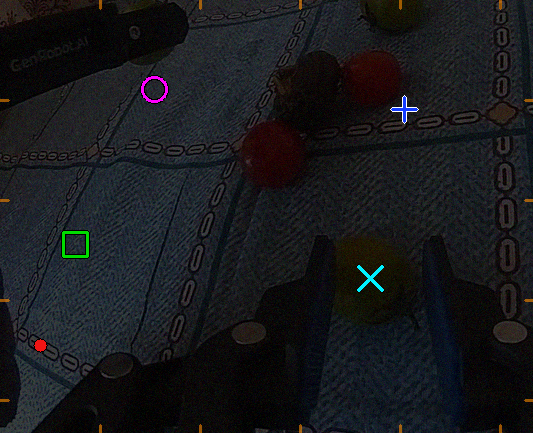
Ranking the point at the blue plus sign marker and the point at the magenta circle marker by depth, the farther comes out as the point at the magenta circle marker.
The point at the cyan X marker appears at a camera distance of 12 centimeters.
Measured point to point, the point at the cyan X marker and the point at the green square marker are 18 centimeters apart.
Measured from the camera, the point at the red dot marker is 21 centimeters away.
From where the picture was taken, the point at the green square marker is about 24 centimeters away.
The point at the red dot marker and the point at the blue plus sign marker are 22 centimeters apart.
